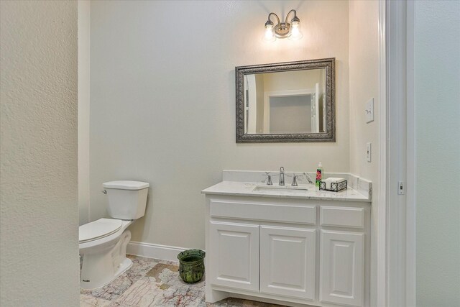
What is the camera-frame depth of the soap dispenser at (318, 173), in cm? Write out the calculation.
Edge pixels: (320, 162), (317, 187)
Physical size across the view ≈ 19.2 cm
Apparent size = √((320 − 317)² + (187 − 162)²) = 25 px
Focal length ≈ 230 px
Depth = focal length × physical size / apparent size = 230 × 19.2 / 25 = 176.6 cm
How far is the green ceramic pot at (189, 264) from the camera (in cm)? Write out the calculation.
Edge pixels: (191, 249), (191, 283)
Physical size across the view ≈ 28.2 cm
Apparent size = 283 − 249 = 34 px
Depth = focal length × physical size / apparent size = 230 × 28.2 / 34 = 190.8 cm
